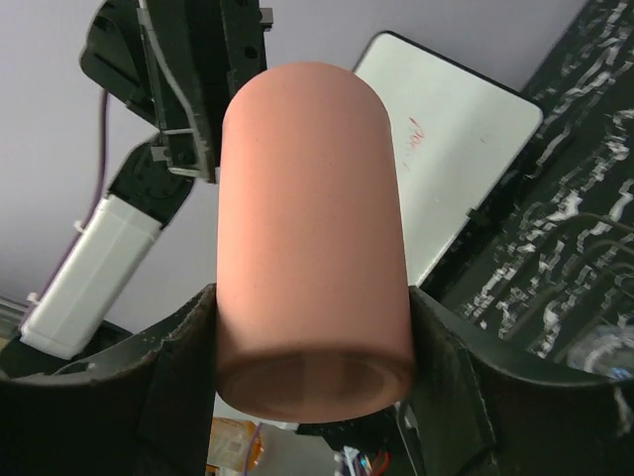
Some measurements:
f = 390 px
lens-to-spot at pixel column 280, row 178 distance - 124 mm
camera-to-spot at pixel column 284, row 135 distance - 133 mm
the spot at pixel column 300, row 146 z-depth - 130 mm
